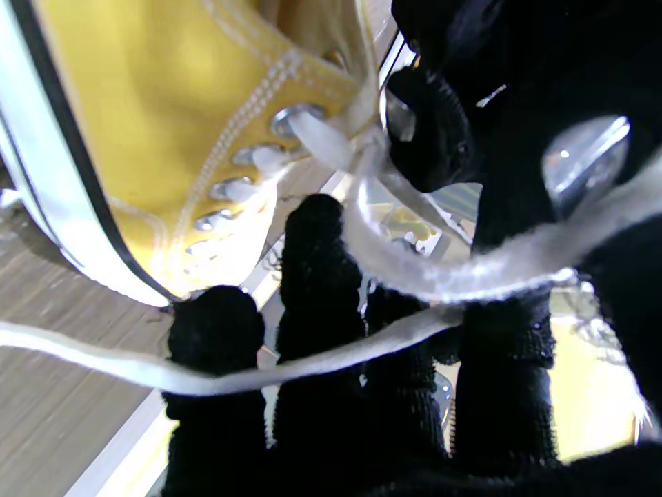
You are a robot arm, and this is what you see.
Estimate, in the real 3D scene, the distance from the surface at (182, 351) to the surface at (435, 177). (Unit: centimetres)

7.9 cm

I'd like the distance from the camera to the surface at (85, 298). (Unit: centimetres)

18.5 cm

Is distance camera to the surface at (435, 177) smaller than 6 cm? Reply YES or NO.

NO

